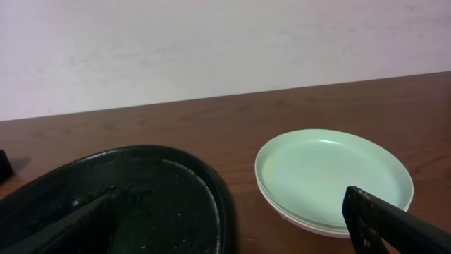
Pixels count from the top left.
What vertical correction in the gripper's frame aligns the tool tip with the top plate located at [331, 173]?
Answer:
down 12.4 cm
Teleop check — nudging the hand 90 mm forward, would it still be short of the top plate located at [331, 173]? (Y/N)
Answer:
Y
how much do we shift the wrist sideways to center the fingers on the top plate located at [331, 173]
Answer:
right 15.2 cm
